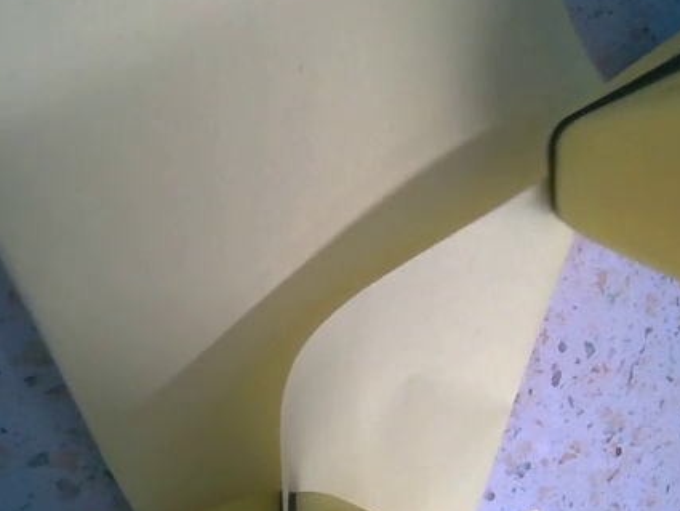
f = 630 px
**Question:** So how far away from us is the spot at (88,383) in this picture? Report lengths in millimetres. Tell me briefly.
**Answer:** Looking through the camera, the spot at (88,383) is about 76 mm away.

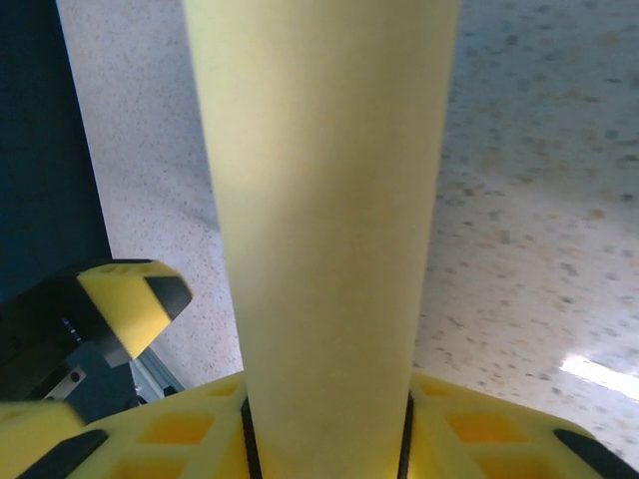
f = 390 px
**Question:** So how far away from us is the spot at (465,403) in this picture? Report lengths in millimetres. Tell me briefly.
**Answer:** Looking through the camera, the spot at (465,403) is about 71 mm away.

